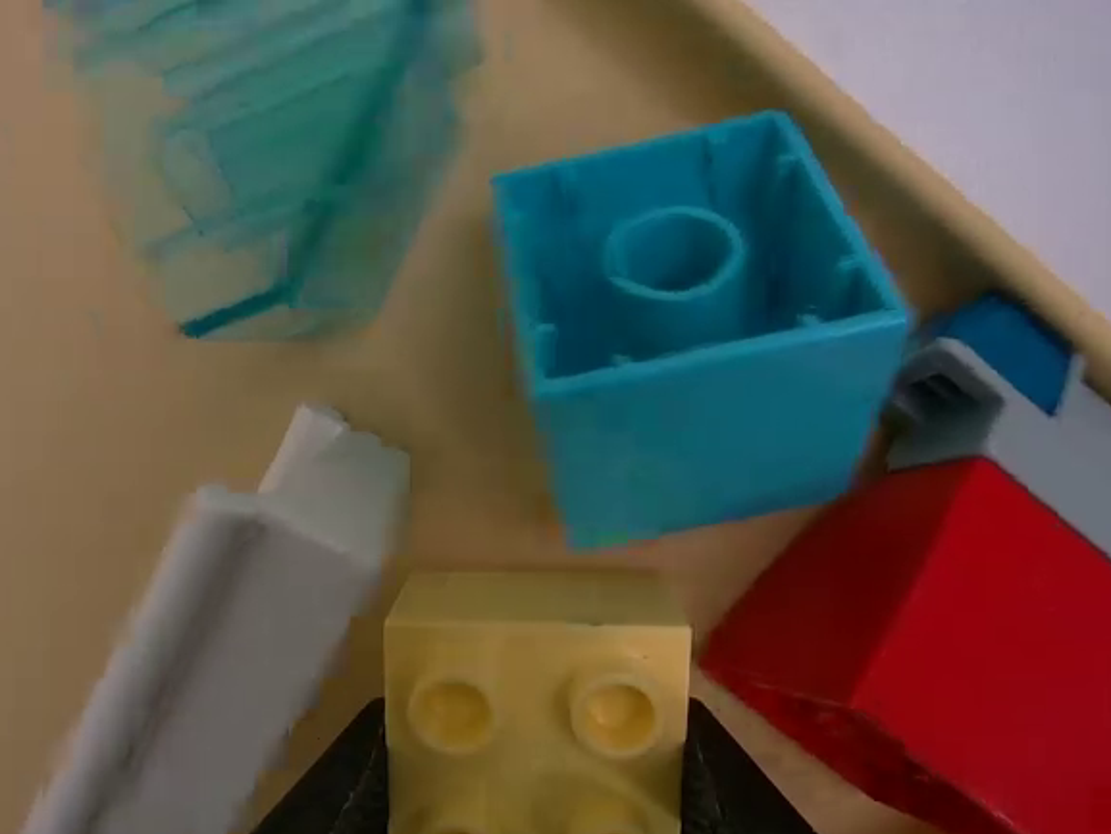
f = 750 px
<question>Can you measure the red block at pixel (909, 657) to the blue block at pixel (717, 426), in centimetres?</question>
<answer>about 2.8 cm</answer>
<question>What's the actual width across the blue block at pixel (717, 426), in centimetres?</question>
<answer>about 3.3 cm</answer>
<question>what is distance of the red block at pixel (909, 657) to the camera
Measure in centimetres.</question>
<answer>about 7.0 cm</answer>
